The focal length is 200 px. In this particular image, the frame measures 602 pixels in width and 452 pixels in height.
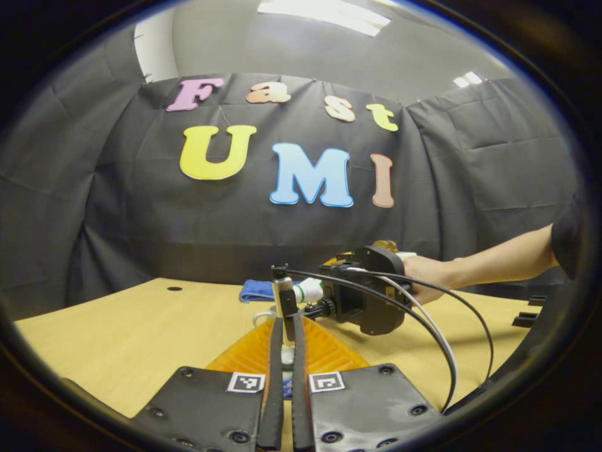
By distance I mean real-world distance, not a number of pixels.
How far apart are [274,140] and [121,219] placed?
82.3cm

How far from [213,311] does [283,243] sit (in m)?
0.44

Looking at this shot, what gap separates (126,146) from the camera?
0.64m

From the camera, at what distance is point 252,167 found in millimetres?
828

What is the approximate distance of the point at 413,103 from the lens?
1.17 m

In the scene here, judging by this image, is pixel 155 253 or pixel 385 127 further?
pixel 385 127

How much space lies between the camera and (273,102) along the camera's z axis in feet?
3.09

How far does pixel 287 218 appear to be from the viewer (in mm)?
832

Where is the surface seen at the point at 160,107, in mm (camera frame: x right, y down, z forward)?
(-779, -797, 736)

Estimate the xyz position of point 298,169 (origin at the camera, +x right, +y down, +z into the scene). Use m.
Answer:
(-0.009, -0.287, 0.870)

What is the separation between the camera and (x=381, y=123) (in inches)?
42.25

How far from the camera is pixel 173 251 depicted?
2.279 ft

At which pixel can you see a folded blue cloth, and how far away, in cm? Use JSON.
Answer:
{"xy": [258, 290], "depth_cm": 60.6}

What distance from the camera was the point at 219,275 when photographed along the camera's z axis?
2.463 feet

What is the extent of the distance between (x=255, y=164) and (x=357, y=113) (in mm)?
796

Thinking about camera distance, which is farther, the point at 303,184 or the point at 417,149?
the point at 417,149

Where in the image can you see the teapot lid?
[288, 356]

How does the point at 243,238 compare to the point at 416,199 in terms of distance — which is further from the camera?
the point at 416,199

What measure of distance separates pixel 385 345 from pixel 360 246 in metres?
0.65
